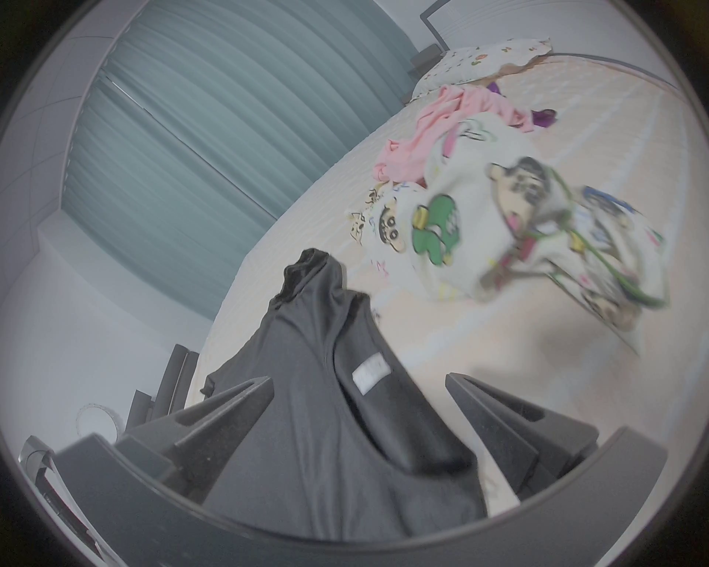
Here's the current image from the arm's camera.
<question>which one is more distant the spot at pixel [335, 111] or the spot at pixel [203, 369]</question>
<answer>the spot at pixel [335, 111]</answer>
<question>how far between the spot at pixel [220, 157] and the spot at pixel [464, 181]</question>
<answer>167.2 centimetres</answer>
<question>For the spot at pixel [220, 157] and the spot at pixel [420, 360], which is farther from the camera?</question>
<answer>the spot at pixel [220, 157]</answer>
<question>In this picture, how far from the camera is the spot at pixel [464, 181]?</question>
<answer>9.2 centimetres</answer>
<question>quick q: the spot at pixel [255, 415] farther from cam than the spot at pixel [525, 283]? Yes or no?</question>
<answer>no</answer>
